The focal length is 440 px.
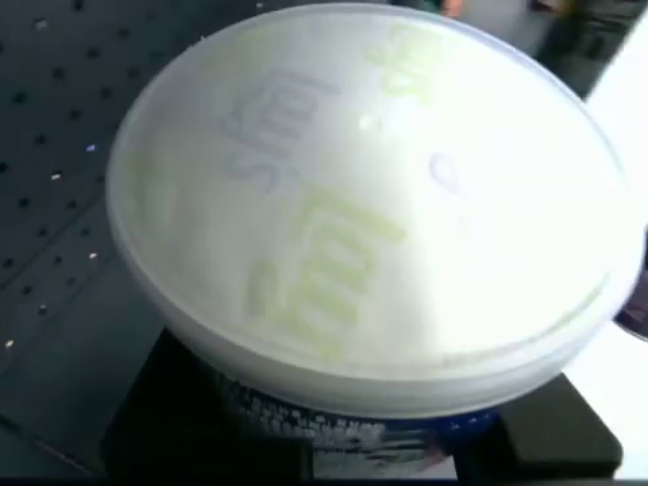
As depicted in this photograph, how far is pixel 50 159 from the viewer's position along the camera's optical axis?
0.800ft

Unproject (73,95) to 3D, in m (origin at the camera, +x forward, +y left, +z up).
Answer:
(0.245, 0.140, 0.083)

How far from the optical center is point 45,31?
8.60 inches

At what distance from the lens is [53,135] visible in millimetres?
240

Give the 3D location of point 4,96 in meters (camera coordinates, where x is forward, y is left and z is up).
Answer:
(0.207, 0.152, 0.070)

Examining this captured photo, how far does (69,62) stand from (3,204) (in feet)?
0.274

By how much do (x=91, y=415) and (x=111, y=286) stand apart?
0.293 feet

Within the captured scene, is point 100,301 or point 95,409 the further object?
point 100,301

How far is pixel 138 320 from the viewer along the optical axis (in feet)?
0.961

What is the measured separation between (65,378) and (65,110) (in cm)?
15.8

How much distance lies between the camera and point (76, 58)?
240 millimetres

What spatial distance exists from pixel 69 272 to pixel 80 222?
0.111 ft

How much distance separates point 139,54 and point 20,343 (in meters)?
0.194

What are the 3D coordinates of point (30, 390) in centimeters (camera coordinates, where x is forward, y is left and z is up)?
(25.5, 17.4, -8.8)

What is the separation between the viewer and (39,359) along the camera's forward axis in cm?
26.7

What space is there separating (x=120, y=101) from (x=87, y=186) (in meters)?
0.058

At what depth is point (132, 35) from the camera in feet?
0.895

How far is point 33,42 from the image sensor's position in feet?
0.702

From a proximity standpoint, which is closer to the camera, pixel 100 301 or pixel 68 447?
pixel 68 447

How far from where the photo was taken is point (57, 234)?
0.882 ft
